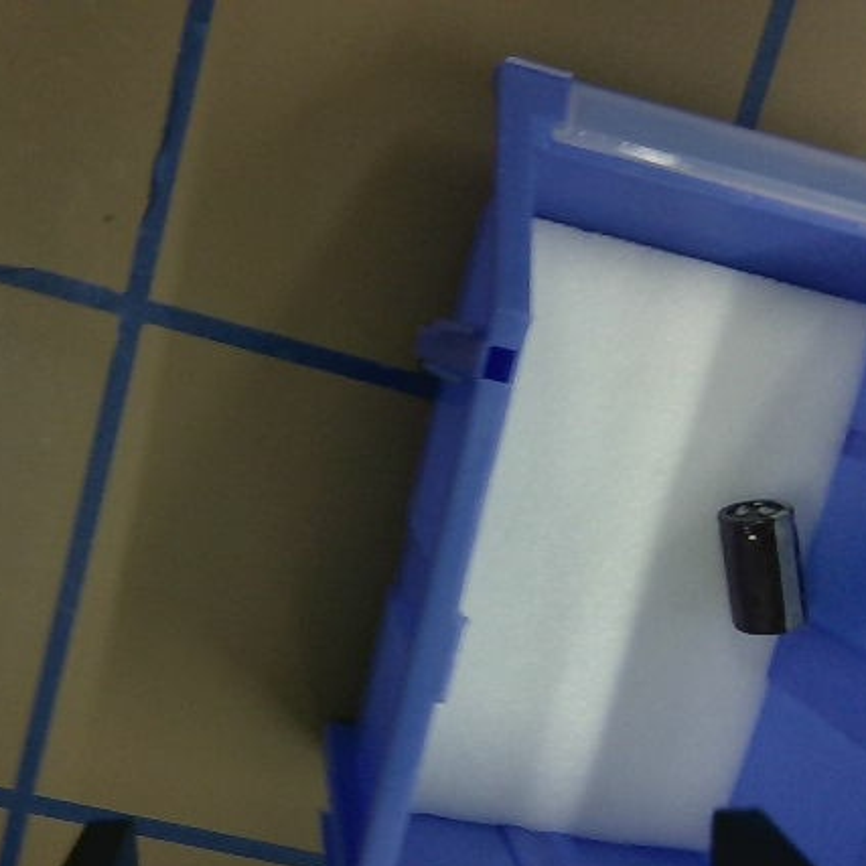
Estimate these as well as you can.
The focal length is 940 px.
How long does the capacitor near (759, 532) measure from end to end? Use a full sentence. The real-world length of the capacitor near (759, 532) comes to approximately 6.2 centimetres.
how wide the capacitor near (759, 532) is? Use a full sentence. The estimated width of the capacitor near (759, 532) is 3.1 centimetres.
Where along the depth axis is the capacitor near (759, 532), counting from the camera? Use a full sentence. Looking through the camera, the capacitor near (759, 532) is about 42.0 centimetres away.
